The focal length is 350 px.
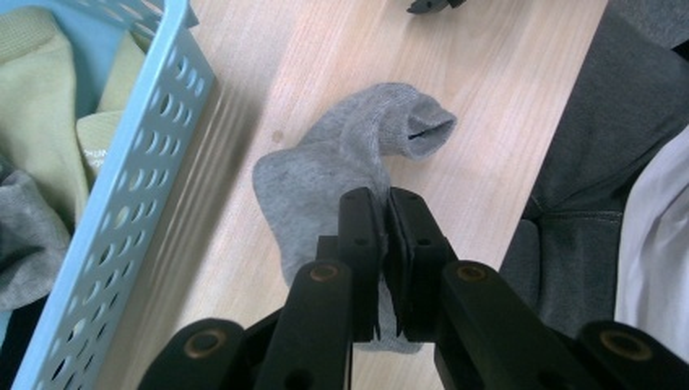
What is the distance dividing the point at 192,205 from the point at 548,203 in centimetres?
32.6

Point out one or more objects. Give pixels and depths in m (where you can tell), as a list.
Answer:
- basket (122, 212): 0.131 m
- grey sock (342, 163)

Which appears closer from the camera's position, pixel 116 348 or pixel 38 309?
pixel 38 309

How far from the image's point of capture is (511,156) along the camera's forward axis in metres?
0.211

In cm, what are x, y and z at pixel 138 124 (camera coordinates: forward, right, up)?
(10.2, -6.0, 2.1)

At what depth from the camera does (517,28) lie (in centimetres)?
20.7

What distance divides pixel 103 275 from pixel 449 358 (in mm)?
130

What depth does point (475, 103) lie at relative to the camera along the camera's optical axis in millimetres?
206

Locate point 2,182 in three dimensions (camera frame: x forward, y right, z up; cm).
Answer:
(14.7, -14.4, 0.5)

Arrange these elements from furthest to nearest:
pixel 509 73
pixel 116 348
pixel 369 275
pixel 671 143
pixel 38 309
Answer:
1. pixel 671 143
2. pixel 509 73
3. pixel 116 348
4. pixel 38 309
5. pixel 369 275

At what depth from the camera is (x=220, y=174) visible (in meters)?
0.186

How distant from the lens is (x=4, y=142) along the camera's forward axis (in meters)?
0.157

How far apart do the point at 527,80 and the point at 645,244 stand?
19.7 centimetres

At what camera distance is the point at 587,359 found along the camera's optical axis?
5.5 cm

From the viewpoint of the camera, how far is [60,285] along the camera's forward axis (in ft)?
0.330

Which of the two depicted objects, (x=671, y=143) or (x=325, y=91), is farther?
(x=671, y=143)

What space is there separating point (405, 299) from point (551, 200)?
32.4cm

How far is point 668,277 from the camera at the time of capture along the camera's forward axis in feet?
0.887
